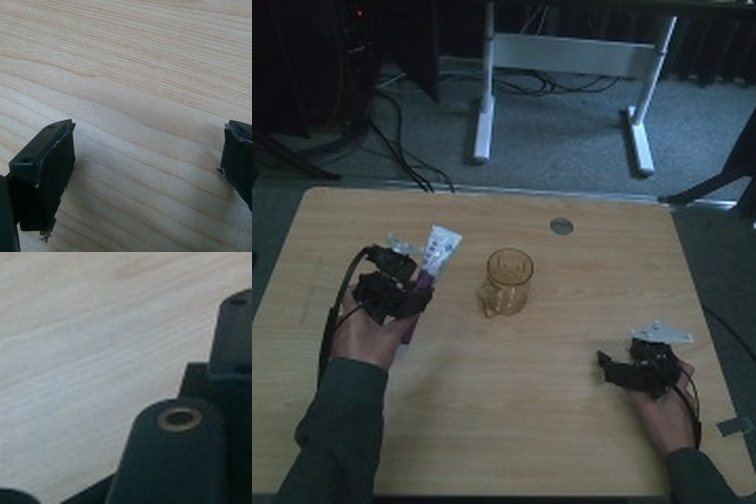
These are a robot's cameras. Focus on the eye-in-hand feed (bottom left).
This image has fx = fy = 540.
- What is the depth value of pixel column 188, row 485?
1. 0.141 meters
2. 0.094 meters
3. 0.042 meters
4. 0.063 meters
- 4
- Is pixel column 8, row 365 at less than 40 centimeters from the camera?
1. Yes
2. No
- 1
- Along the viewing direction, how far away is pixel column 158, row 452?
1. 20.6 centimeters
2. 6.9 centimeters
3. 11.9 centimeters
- 2
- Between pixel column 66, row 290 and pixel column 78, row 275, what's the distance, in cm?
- 0.9 centimeters.
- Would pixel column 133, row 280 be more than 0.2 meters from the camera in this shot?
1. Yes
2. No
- 1
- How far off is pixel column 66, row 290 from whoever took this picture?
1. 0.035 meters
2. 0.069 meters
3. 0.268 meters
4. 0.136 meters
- 3
